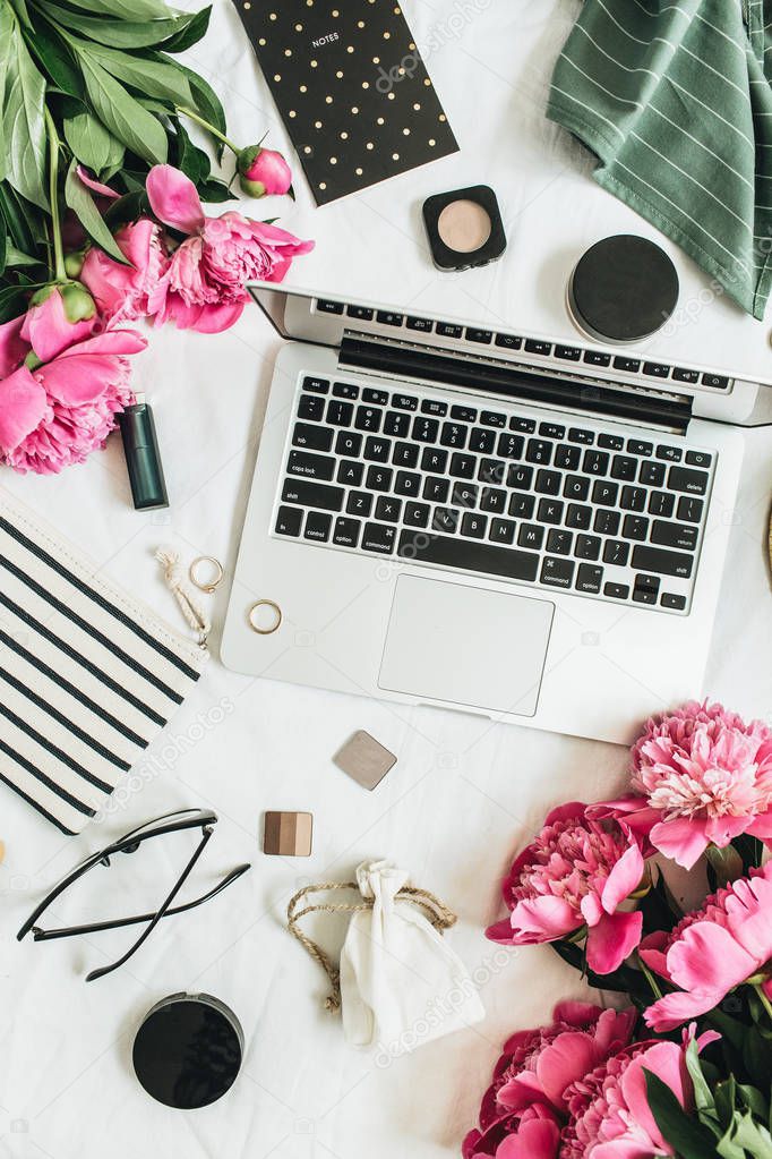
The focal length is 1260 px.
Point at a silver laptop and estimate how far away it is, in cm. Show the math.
Location: (486, 517)
Edge pixels: (255, 485), (722, 554)
Apparent span = sqrt((722 - 255)^2 + (554 - 485)^2) = 472 px
Actual span: about 31.1 cm
Distance = focal length * actual span / apparent span = 1260 * 31.1 / 472 = 83.0 cm
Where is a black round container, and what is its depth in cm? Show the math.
Location: (623, 290)
Edge pixels: (576, 325), (667, 255)
Apparent span = sqrt((667 - 576)^2 + (325 - 255)^2) = 115 px
Actual span: about 7.1 cm
Distance = focal length * actual span / apparent span = 1260 * 7.1 / 115 = 77.8 cm
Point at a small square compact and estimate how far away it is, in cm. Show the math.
Location: (464, 228)
Edge pixels: (460, 189), (469, 267)
Apparent span = sqrt((469 - 460)^2 + (267 - 189)^2) = 79 px
Actual span: about 5.0 cm
Distance = focal length * actual span / apparent span = 1260 * 5.0 / 79 = 79.7 cm
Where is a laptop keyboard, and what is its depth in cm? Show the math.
Location: (496, 494)
Edge pixels: (288, 452), (701, 533)
Apparent span = sqrt((701 - 288)^2 + (533 - 452)^2) = 421 px
Actual span: about 27.7 cm
Distance = focal length * actual span / apparent span = 1260 * 27.7 / 421 = 82.9 cm
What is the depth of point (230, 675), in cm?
85.5
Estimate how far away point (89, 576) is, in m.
0.858
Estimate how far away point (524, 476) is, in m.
0.831
